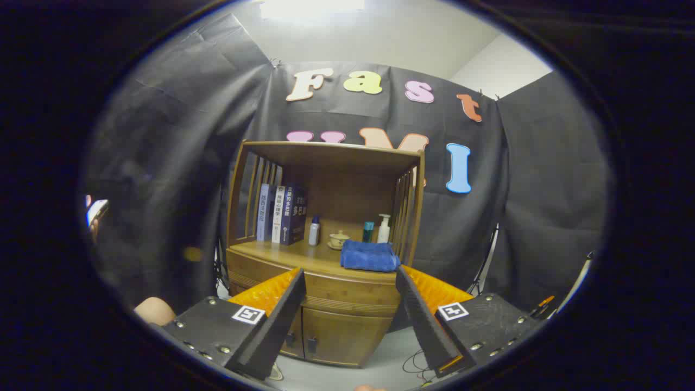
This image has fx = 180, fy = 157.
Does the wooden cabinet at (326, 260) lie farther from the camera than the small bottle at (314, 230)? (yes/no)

No

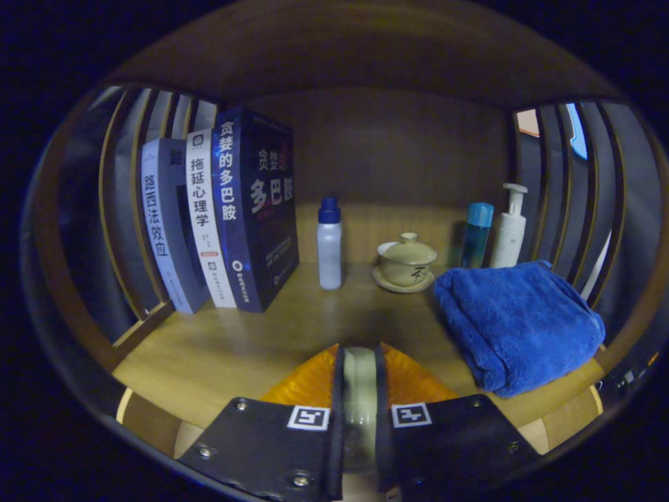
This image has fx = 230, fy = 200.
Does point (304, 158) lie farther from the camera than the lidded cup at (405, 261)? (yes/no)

Yes

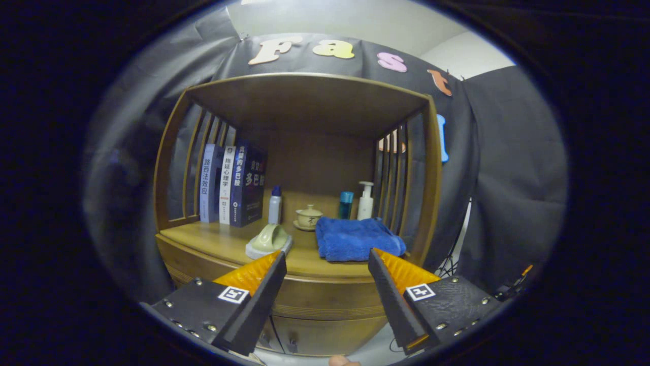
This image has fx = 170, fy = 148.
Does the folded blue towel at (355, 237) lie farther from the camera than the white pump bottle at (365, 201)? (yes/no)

No

